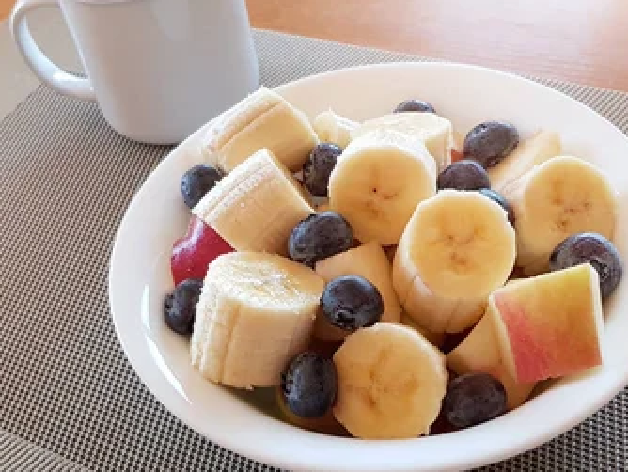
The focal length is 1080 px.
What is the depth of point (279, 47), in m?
0.568
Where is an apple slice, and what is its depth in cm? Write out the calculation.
Location: (548, 324)
Edge pixels: (501, 361), (596, 286)
Apparent span = √((596 − 501)² + (361 − 286)²) = 121 px
Real span ≈ 3.7 cm
Distance from the camera = focal length × real span / apparent span = 1080 × 3.7 / 121 = 33.0 cm
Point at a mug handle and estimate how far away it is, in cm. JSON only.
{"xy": [36, 53], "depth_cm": 51.7}
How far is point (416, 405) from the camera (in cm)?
33.7
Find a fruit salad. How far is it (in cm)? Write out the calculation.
Location: (390, 266)
Edge pixels: (172, 254), (619, 277)
Apparent span = √((619 − 172)² + (277 − 254)²) = 448 px
Real span ≈ 14.8 cm
Distance from the camera = focal length × real span / apparent span = 1080 × 14.8 / 448 = 35.7 cm
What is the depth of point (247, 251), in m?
0.370
